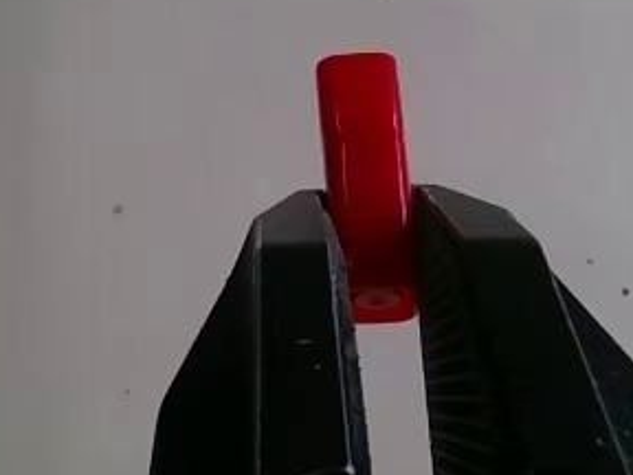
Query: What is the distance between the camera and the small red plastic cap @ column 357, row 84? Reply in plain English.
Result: The camera is separated from the small red plastic cap @ column 357, row 84 by 4.0in.
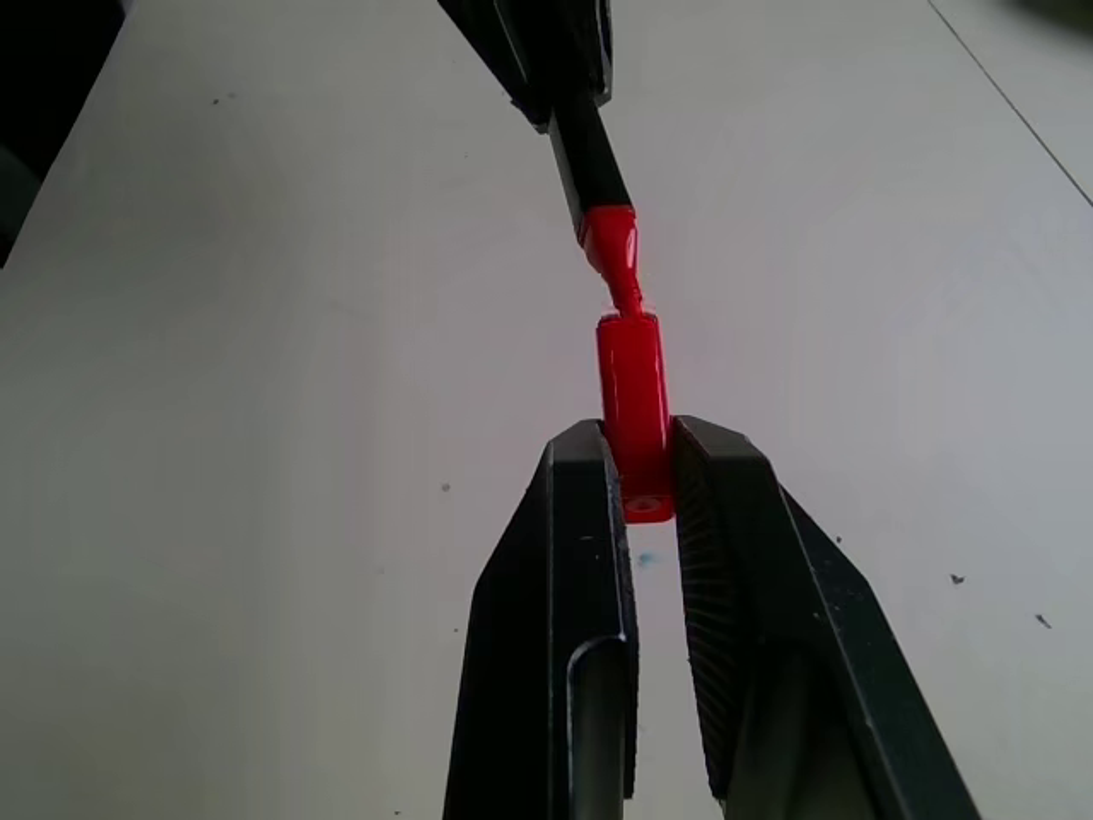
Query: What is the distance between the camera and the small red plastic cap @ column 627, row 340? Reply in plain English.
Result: The camera is separated from the small red plastic cap @ column 627, row 340 by 4.0in.
